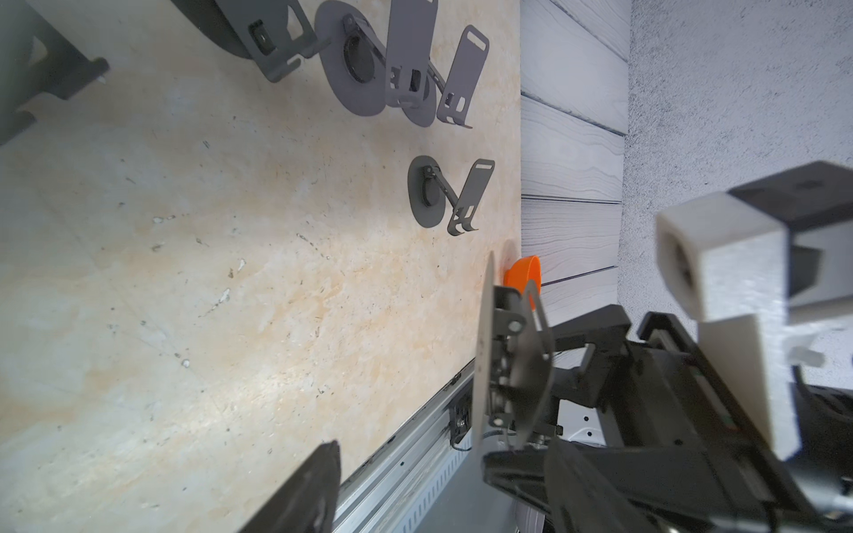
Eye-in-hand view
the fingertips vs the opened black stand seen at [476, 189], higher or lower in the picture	Lower.
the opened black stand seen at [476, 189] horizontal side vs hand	Right.
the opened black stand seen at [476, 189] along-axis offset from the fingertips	29.8 cm.
